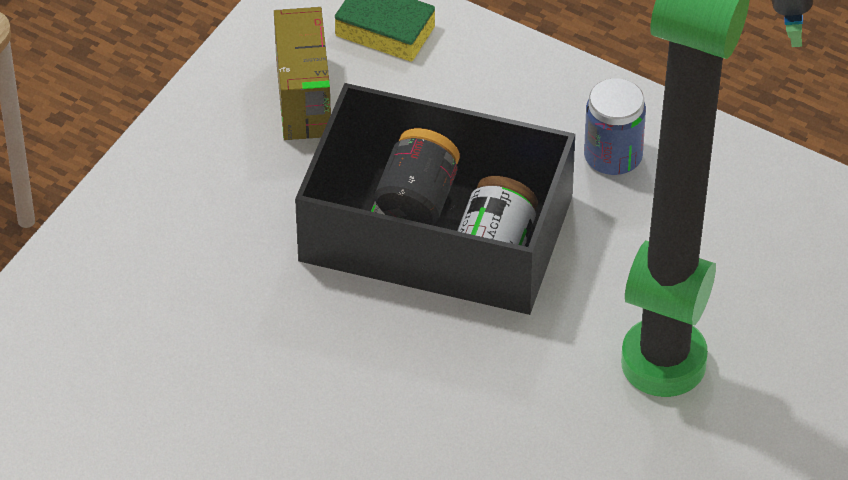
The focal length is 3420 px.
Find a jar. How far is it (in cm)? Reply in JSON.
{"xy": [614, 126], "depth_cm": 427.2}
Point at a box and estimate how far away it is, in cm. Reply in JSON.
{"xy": [302, 72], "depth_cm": 432.9}
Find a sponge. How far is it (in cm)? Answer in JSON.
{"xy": [386, 25], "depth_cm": 446.0}
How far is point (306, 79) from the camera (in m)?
4.321
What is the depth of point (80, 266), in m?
4.251
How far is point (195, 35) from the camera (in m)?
5.800
